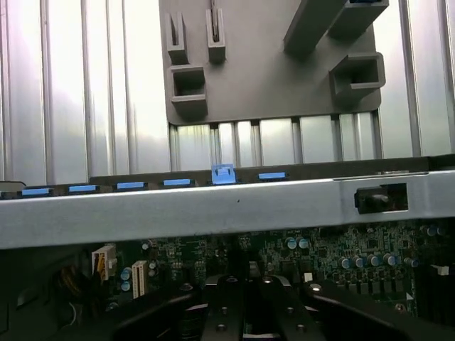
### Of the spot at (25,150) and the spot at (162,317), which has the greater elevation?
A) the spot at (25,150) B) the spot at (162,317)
B)

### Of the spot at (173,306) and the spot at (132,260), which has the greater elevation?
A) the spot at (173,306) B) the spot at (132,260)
A)

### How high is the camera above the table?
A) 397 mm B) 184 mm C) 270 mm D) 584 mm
C)

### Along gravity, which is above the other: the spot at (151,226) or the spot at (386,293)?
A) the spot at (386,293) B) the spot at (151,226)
B)

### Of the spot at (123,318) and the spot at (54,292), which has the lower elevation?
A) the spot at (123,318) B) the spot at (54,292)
B)

